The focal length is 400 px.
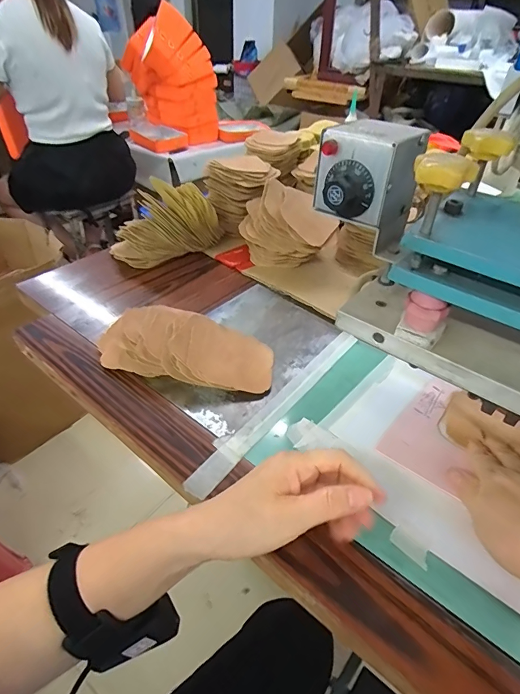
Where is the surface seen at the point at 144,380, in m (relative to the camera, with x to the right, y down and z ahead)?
(-0.128, 0.037, 0.445)

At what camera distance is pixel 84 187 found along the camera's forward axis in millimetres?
1424

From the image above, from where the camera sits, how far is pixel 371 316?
0.374 metres

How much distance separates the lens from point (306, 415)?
0.413 m

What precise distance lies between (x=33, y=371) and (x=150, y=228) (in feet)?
2.464

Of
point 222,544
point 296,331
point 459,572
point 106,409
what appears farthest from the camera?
point 296,331

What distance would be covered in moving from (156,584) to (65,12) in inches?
63.37

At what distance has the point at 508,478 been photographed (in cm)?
29.9

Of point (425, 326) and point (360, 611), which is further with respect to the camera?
point (425, 326)

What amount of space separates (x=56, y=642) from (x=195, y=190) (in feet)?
1.847

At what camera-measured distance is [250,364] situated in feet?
1.492

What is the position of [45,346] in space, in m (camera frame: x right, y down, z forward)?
(-0.256, -0.001, 0.483)

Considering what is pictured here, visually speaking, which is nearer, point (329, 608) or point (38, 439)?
point (329, 608)

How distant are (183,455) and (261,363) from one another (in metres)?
0.140

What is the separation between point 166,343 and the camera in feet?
1.409

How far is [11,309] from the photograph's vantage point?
102.4 cm

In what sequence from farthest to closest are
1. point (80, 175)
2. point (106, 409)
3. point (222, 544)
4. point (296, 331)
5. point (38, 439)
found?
point (80, 175), point (38, 439), point (296, 331), point (106, 409), point (222, 544)

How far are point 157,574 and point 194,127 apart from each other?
6.321ft

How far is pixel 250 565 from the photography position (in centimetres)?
101.5

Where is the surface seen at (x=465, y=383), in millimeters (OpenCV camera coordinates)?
(164, 29, 323)

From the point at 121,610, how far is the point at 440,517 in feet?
0.833

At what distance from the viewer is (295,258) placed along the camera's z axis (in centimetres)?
62.3

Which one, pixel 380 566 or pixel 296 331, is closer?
pixel 380 566
